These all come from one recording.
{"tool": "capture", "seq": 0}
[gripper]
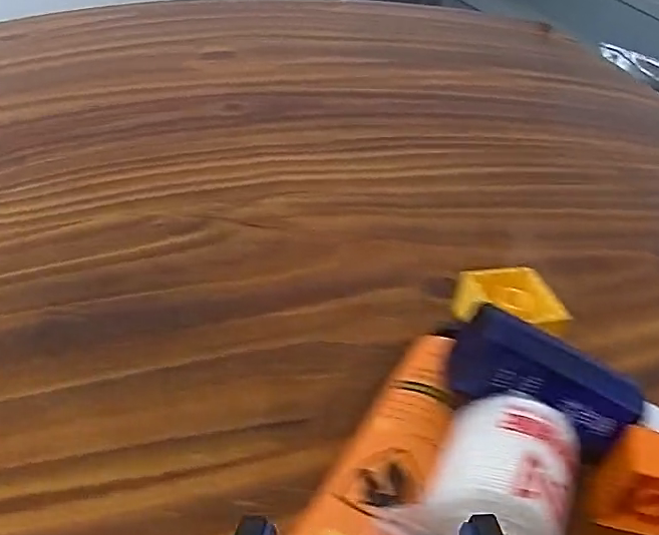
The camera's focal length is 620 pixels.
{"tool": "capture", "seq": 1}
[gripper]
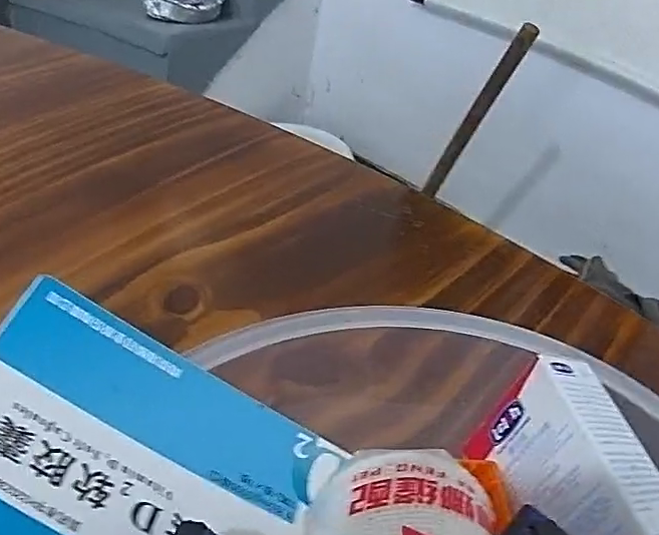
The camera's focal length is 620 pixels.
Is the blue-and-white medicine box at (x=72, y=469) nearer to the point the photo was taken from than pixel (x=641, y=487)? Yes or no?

yes

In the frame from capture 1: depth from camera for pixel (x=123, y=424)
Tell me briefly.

12.7 cm from the camera.

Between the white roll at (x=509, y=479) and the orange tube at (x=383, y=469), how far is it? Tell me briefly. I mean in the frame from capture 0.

Around 3.7 cm.

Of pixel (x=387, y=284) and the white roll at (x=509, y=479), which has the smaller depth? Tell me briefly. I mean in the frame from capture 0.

The white roll at (x=509, y=479), I think.

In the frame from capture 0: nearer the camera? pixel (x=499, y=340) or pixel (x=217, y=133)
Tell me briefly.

It's pixel (x=499, y=340).

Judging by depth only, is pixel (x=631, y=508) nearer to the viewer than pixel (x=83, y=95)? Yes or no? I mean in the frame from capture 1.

yes

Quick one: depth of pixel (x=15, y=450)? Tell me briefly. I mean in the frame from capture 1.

Somewhere near 11.0 cm.

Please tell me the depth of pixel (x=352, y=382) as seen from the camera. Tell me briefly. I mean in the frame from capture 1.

It's 20.1 cm away.

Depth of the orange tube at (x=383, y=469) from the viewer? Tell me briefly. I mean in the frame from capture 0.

It's 16.2 cm away.

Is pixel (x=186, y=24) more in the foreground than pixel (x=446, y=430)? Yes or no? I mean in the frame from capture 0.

no

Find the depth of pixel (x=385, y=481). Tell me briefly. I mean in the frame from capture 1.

It's 10.7 cm away.

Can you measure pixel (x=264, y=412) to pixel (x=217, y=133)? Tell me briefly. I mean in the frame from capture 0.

Straight line: 20.7 cm.

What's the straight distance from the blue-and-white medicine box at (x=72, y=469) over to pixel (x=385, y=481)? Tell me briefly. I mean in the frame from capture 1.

Roughly 6.4 cm.

